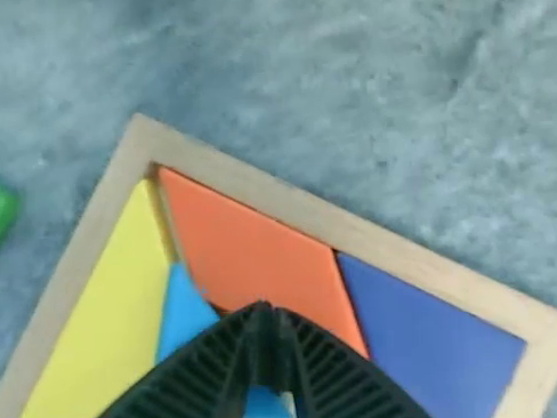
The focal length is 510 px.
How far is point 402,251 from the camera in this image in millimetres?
122

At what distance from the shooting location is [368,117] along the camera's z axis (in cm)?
13.5

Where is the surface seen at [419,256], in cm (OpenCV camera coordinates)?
(3.4, 1.1, 12.1)

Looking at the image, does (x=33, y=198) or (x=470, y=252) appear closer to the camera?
(x=470, y=252)

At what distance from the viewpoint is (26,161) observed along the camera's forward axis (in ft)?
0.495

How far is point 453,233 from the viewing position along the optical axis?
0.127 metres

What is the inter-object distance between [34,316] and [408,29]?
0.123 m

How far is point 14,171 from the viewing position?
15.1 centimetres

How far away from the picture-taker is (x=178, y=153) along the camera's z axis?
135mm

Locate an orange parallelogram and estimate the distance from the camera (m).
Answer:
[249,248], 0.128 m

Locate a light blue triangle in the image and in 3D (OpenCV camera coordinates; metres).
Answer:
(185, 316), at (-0.023, 0.027, 0.127)

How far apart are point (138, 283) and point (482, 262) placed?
0.283 ft

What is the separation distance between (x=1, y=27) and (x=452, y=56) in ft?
0.425

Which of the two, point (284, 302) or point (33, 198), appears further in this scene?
point (33, 198)

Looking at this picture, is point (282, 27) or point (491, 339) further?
point (282, 27)

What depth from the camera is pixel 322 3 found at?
0.141m

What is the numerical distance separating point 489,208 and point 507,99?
28 mm

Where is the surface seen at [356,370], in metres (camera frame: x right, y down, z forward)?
(0.015, 0.031, 0.097)

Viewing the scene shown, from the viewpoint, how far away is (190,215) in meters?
0.132
